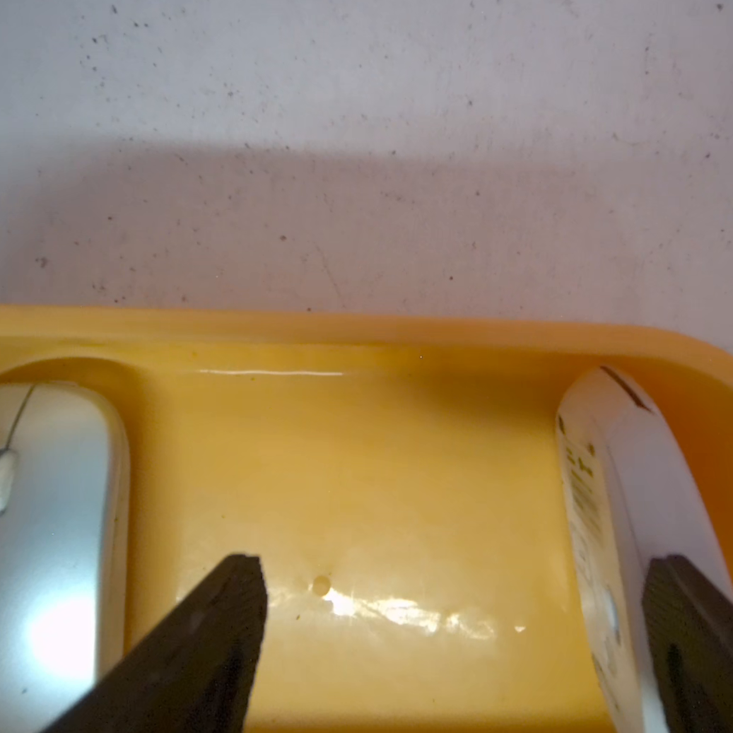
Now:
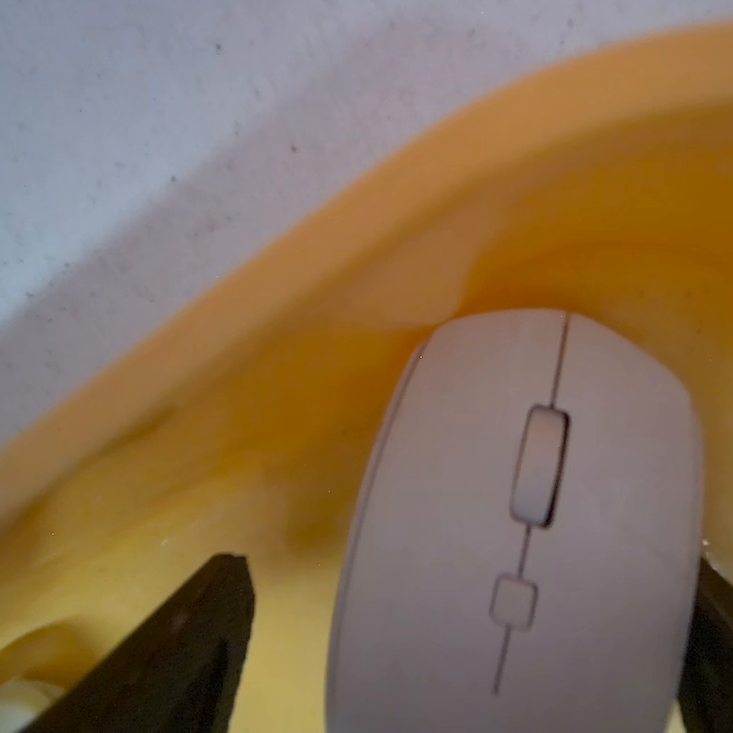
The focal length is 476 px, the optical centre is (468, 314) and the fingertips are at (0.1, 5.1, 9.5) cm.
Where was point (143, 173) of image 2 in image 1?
[376, 133]
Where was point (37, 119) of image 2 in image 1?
[327, 47]
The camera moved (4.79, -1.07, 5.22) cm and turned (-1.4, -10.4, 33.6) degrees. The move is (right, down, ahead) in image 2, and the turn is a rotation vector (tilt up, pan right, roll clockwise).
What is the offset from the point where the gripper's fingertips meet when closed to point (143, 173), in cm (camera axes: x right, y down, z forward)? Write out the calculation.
Same point in image 1: (376, 133)
Lens distortion: small
With the camera's turn undone = (376, 133) rotated by (1.4, 10.4, -33.6) degrees = (373, 182)
Shift in x = 373 - 143 = 230 px
Pixels from centre = 373 - 468 = -95 px
Depth = (focal length * move right - pixels from centre * move ahead) / shift = (476 * 4.79 - (-95) * 5.22) / 230 = (2280.04 - (-495.9)) / 230 = 2775.94 / 230 = 12.1 cm
Right of the camera ≈ -8.3 cm
Down from the camera ≈ -3.3 cm
Offset = (right, down, depth) - fingertips = (-8.3, -3.3, 12.1) - (0.1, 5.1, 9.5) = (-8.4, -8.4, 2.6) cm
Between the fingers? no
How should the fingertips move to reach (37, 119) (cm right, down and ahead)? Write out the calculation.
Same point in image 1: (327, 47)
Lens distortion: small
With the camera's turn undone = (327, 47) rotated by (1.4, 10.4, -33.6) degrees = (292, 142)
Shift in x = 292 - 37 = 255 px
Pixels from centre = 292 - 468 = -176 px
Depth = (focal length * move right - pixels from centre * move ahead) / shift = (476 * 4.79 - (-176) * 5.22) / 255 = (2280.04 - (-918.72)) / 255 = 3198.76 / 255 = 12.5 cm
Right of the camera ≈ -11.4 cm
Down from the camera ≈ -4.8 cm
Offset = (right, down, depth) - fingertips = (-11.4, -4.8, 12.5) - (0.1, 5.1, 9.5) = (-11.5, -9.9, 3.0) cm
Between the fingers? no
